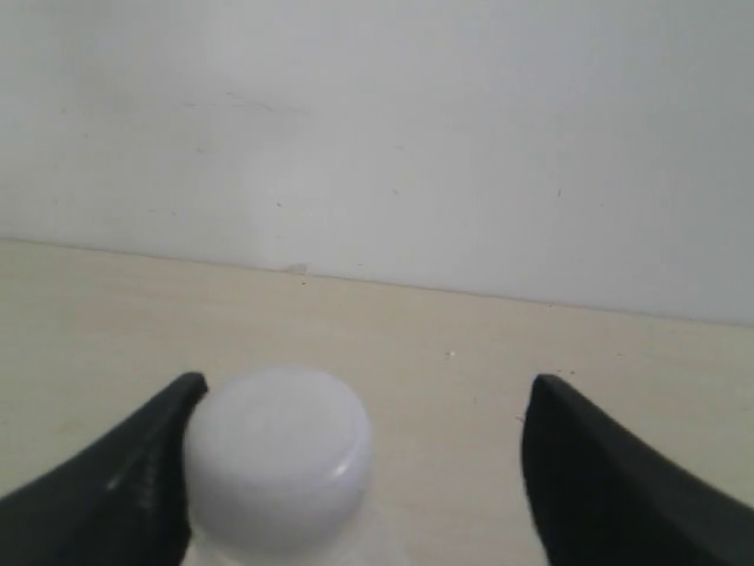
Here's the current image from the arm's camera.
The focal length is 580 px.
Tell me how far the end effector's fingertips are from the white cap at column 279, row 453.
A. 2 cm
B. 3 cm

B

